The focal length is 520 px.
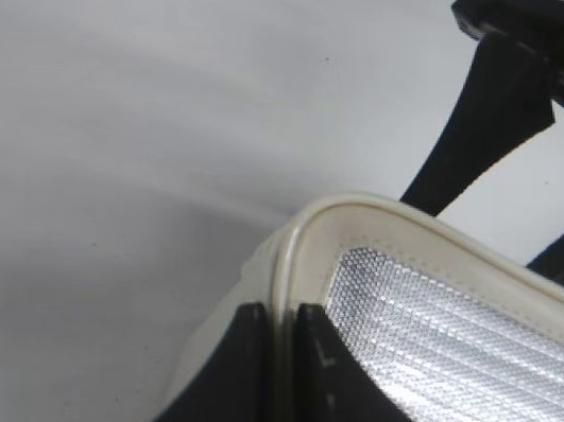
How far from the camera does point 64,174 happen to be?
0.260 meters

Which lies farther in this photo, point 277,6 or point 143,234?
point 277,6

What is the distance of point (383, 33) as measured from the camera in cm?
34.7

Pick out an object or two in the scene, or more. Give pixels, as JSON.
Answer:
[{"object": "rim piping", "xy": [291, 249]}]

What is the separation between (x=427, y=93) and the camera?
0.339 meters

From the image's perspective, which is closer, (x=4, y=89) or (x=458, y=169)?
(x=458, y=169)

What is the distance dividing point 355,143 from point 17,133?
183mm

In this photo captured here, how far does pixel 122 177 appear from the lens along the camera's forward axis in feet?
0.874

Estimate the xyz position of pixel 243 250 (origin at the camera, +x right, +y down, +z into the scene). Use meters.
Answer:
(-0.020, 0.021, 0.270)

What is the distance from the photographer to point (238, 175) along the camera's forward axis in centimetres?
28.4

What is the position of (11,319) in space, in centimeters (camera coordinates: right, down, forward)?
(-12.0, 4.8, 23.1)

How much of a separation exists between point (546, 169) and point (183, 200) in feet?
0.766

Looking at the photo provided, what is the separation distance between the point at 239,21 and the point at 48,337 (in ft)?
0.685

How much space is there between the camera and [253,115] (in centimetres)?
30.0

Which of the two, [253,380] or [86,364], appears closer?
[253,380]

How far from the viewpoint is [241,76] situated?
30.6cm

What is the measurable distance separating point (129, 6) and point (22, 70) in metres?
0.072

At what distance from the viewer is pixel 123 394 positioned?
0.762ft
